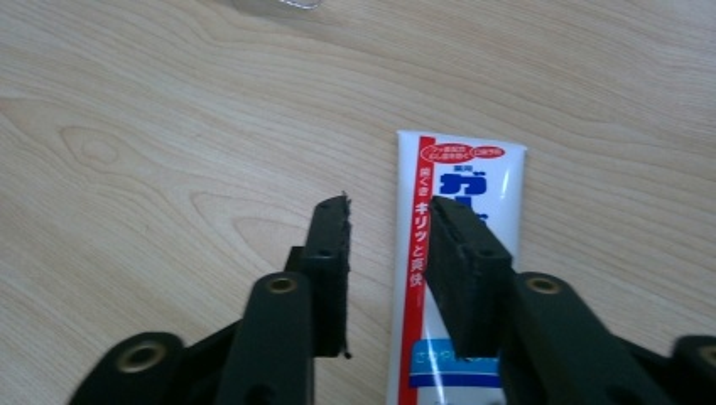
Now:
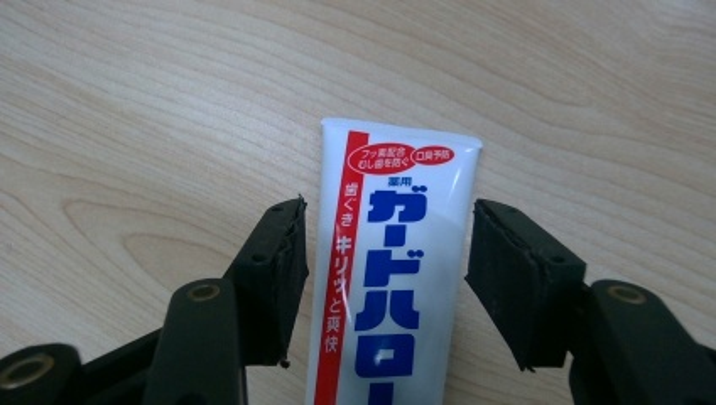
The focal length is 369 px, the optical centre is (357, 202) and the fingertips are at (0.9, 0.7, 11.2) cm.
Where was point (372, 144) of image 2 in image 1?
[438, 144]
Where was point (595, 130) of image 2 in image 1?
[622, 140]
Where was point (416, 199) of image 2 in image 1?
[477, 180]
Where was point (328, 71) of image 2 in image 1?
[399, 102]
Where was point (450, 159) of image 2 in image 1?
[501, 155]
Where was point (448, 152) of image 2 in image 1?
[500, 150]
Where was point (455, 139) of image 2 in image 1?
[504, 143]
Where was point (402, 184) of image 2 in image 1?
[465, 170]
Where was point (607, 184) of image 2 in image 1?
[639, 180]
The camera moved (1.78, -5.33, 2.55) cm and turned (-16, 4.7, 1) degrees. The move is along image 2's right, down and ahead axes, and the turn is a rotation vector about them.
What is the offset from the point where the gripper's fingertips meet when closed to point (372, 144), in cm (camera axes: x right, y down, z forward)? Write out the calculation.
Match in image 1: (438, 144)
Lens distortion: small
Corrected for the turn = (438, 144) rotated by (16, -4.7, -1) degrees = (410, 31)
Disparity in y = 31 - 144 = -113 px
Pixels from centre = 31 - 202 = -171 px
Depth = (focal length × move down - pixels from centre × move ahead) / disparity = (369 × (-5.33) - (-171) × 2.55) / (-113) = (-1966.77 - (-436.05)) / (-113) = -1530.72 / (-113) = 13.5 cm
Right of the camera = (x - centre x) × depth / focal length = (372 - 357) × 13.5 / 369 = 0.5 cm
Down from the camera = (y - centre y) × depth / focal length = (144 - 202) × 13.5 / 369 = -2.1 cm
Offset = (right, down, depth) - fingertips = (0.5, -2.1, 13.5) - (0.9, 0.7, 11.2) = (-0.4, -2.8, 2.3) cm
Between the fingers? no
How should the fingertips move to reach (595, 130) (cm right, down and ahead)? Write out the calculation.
Match in image 1: (622, 140)
Lens distortion: small
Corrected for the turn = (622, 140) rotated by (16, -4.7, -1) degrees = (598, 28)
Disparity in y = 28 - 130 = -102 px
Pixels from centre = 28 - 202 = -174 px
Depth = (focal length × move down - pixels from centre × move ahead) / disparity = (369 × (-5.33) - (-174) × 2.55) / (-102) = (-1966.77 - (-443.7)) / (-102) = -1523.07 / (-102) = 14.9 cm
Right of the camera = (x - centre x) × depth / focal length = (595 - 357) × 14.9 / 369 = 9.6 cm
Down from the camera = (y - centre y) × depth / focal length = (130 - 202) × 14.9 / 369 = -2.9 cm
Offset = (right, down, depth) - fingertips = (9.6, -2.9, 14.9) - (0.9, 0.7, 11.2) = (8.7, -3.6, 3.7) cm
Between the fingers? no
